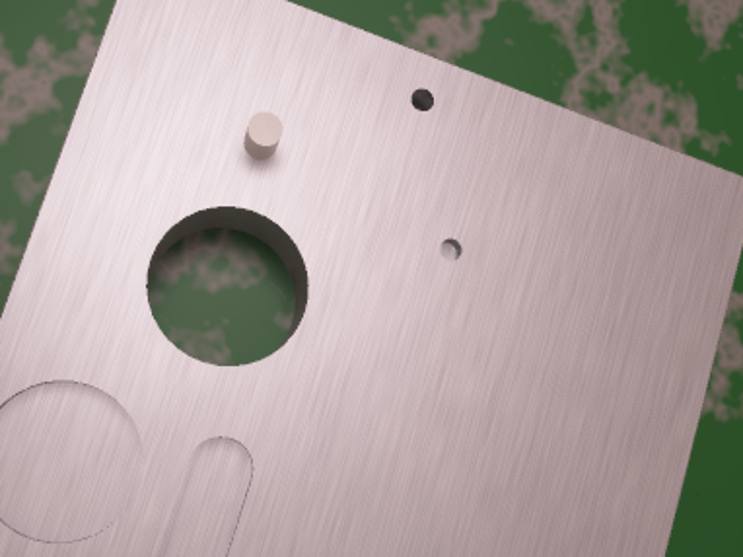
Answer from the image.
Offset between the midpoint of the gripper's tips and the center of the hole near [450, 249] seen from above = 98 mm
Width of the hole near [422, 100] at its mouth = 6 mm
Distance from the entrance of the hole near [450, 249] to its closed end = 4 mm
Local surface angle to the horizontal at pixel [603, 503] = 0 degrees
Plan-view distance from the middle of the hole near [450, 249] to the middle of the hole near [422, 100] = 39 mm
